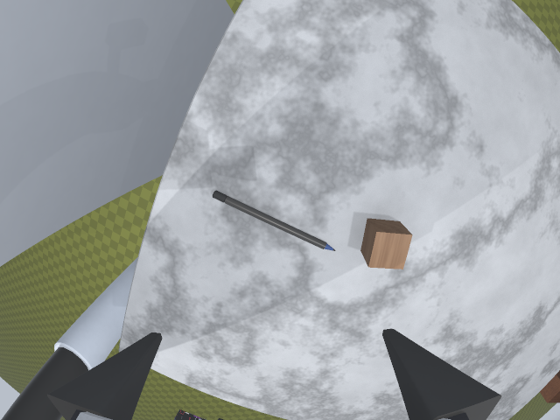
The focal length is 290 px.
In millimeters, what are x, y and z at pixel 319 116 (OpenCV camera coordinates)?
(36, -84, 247)

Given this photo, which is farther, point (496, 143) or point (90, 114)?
point (90, 114)

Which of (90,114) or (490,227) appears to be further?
(90,114)

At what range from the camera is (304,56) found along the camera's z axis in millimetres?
231

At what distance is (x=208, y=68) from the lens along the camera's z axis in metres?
0.237

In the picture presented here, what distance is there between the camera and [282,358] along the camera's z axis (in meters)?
0.339

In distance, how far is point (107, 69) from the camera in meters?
0.447

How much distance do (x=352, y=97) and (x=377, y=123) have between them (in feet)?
0.110

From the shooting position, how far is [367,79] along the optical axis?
23.4cm

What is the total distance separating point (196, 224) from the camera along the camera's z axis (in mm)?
286

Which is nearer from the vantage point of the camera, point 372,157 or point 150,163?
point 372,157

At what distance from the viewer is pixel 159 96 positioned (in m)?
0.734

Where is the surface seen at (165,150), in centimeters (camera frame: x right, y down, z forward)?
(-42.6, -22.0, 100.1)

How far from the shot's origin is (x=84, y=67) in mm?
381

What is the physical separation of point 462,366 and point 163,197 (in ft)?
1.596

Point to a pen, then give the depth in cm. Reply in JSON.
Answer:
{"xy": [271, 220], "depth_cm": 27.2}

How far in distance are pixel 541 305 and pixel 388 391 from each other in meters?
0.285

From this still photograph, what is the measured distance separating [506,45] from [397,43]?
138mm

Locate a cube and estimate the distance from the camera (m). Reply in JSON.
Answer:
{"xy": [385, 243], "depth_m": 0.244}
